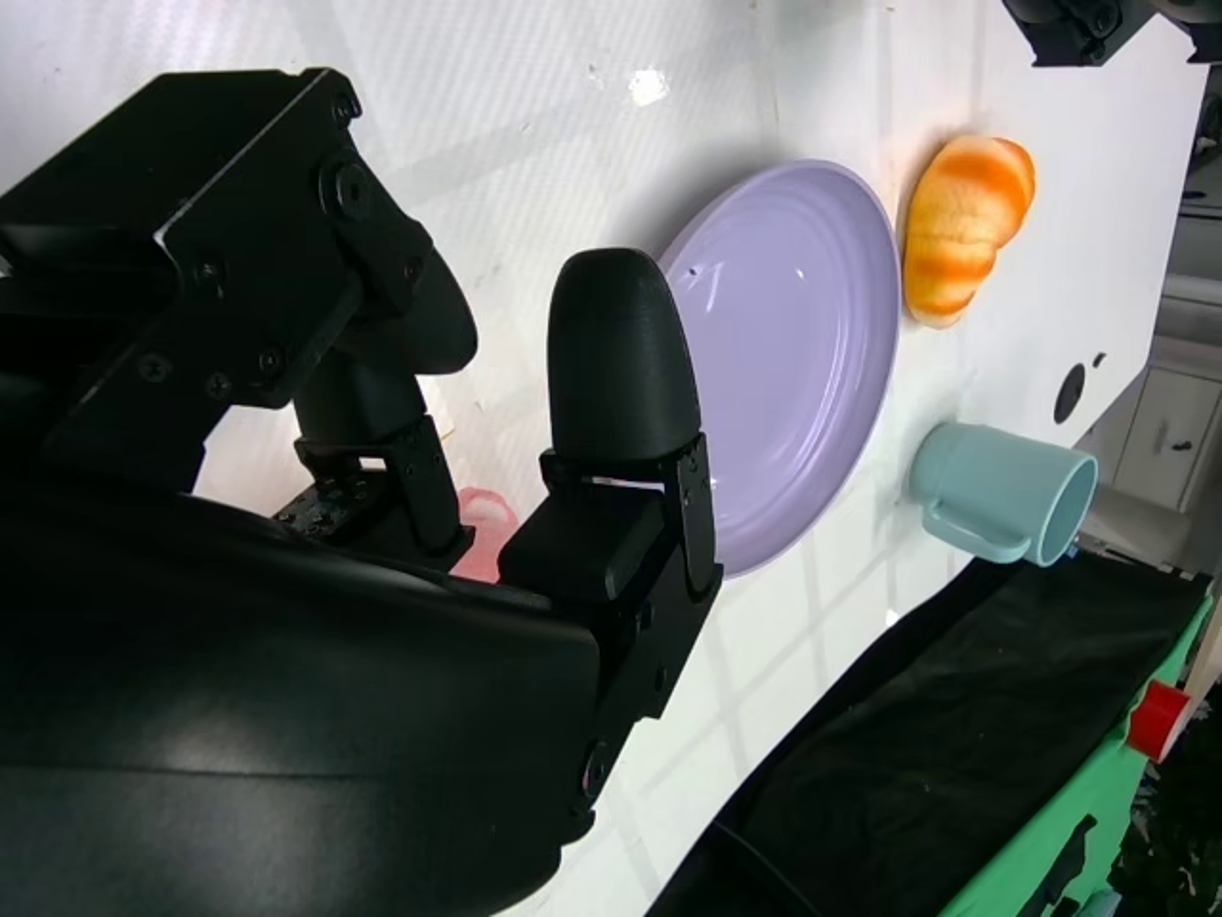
> Pick the cup at pixel (1003, 497) as your reference: is the plate at pixel (783, 276) to the left or to the right in the frame?
Left
> which way does the plate at pixel (783, 276) move in the image to get to the cup at pixel (1003, 497), up or down?
Down
> width of the cup at pixel (1003, 497) less than 2.1 inches?
No
